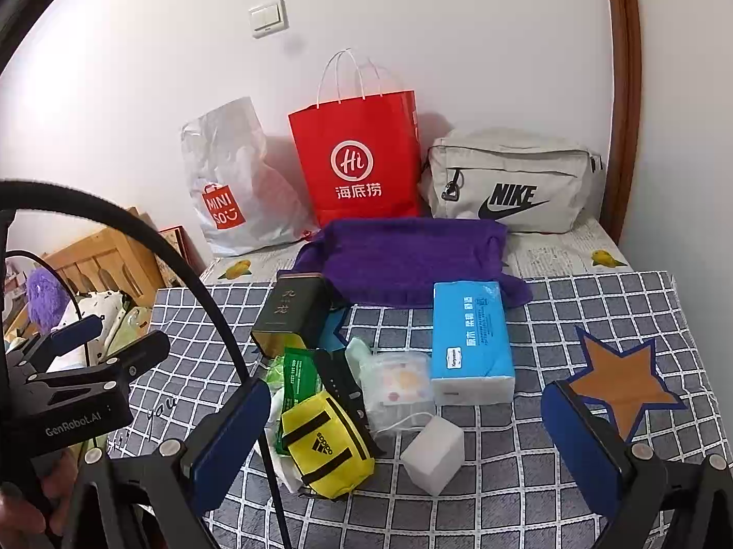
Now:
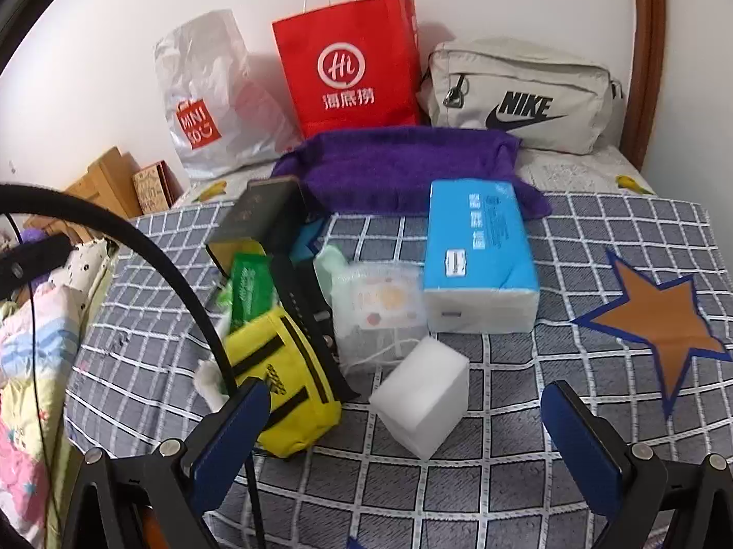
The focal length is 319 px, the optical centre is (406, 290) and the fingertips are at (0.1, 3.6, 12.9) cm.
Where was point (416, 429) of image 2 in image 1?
[430, 475]
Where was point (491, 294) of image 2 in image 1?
[480, 380]
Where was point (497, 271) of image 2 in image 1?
[483, 364]
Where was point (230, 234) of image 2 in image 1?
[271, 326]
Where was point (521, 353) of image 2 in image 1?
[504, 418]
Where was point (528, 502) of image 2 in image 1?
[509, 521]
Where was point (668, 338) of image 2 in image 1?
[624, 398]
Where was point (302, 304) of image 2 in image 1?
[340, 388]
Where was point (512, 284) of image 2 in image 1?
[494, 373]
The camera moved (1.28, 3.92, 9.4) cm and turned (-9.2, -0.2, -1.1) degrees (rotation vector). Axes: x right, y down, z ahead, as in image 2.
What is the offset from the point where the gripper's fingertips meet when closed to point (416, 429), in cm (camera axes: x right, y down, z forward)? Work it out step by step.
In image 1: (430, 475)
Lens distortion: too large to triangulate
Depth ≈ 15.0 cm
Right of the camera ≈ 0.5 cm
Down from the camera ≈ 7.1 cm
Offset = (right, down, depth) − fingertips = (0.5, 7.1, 15.0) − (0.1, 3.6, 12.9) = (0.4, 3.5, 2.1) cm
Between the fingers? no
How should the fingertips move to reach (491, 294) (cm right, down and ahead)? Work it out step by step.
In image 1: (480, 380)
Lens distortion: too large to triangulate
Depth ≈ 22.3 cm
Right of the camera ≈ 6.1 cm
Down from the camera ≈ 0.3 cm
Offset = (right, down, depth) − fingertips = (6.1, 0.3, 22.3) − (0.1, 3.6, 12.9) = (6.0, -3.3, 9.4) cm
Between the fingers? no
